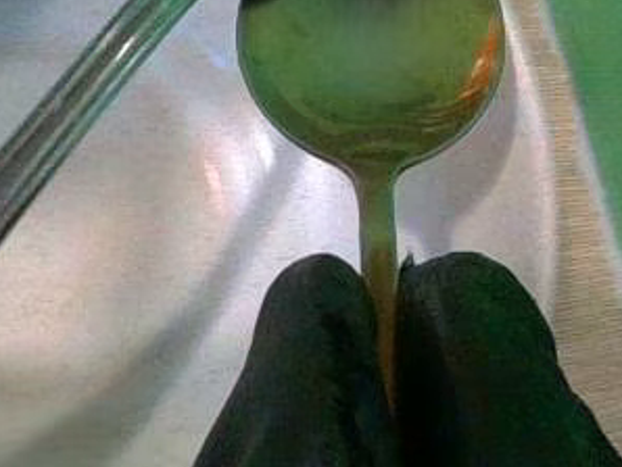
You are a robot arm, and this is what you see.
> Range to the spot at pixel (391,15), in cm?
Around 13.2 cm.
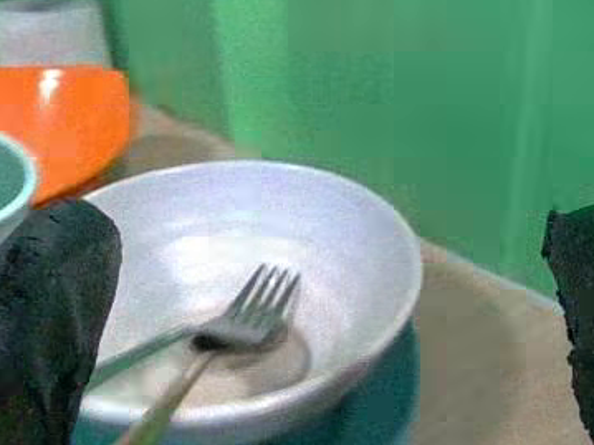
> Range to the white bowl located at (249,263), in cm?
Around 30.0 cm.
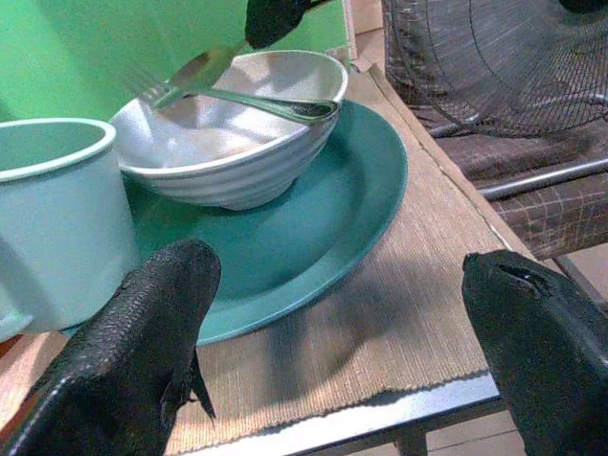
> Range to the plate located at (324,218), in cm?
Around 23.0 cm.
